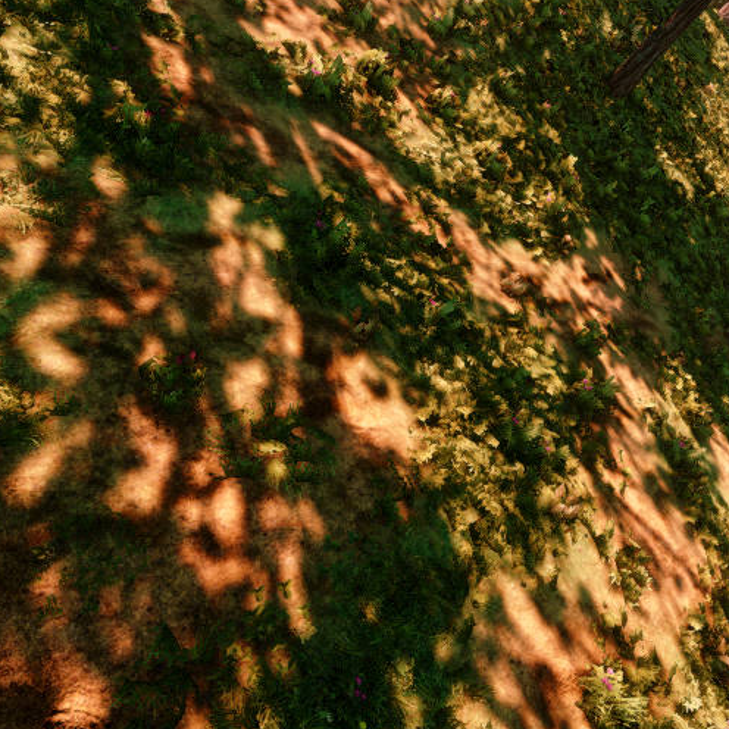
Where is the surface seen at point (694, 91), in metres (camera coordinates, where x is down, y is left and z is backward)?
(-8.22, -9.99, -13.61)

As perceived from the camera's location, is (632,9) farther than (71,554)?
Yes

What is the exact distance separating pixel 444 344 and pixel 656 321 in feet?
18.7

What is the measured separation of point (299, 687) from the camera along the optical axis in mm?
3305

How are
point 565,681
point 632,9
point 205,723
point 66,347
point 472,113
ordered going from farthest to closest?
point 632,9 > point 472,113 > point 565,681 > point 66,347 > point 205,723

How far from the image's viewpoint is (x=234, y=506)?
3.77m

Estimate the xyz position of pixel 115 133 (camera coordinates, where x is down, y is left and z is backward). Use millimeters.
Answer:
(-2340, 2495, -5106)

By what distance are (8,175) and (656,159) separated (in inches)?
494

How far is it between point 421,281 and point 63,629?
4.82m

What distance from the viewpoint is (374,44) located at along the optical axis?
838 centimetres

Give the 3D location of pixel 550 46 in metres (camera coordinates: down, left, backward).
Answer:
(-7.50, -4.43, -10.99)

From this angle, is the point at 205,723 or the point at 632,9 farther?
the point at 632,9

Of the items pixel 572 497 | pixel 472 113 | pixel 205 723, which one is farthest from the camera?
pixel 472 113

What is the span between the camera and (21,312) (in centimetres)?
385

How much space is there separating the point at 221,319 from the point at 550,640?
14.4 feet

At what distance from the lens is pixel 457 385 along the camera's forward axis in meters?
5.48

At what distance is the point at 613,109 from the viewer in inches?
440

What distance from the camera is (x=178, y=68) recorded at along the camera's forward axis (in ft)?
20.0

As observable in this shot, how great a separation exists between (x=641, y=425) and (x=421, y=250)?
4.14 metres

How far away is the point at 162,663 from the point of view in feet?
10.2

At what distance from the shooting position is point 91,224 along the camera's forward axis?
452cm

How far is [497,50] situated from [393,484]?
994 cm

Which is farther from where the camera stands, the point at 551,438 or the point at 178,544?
the point at 551,438
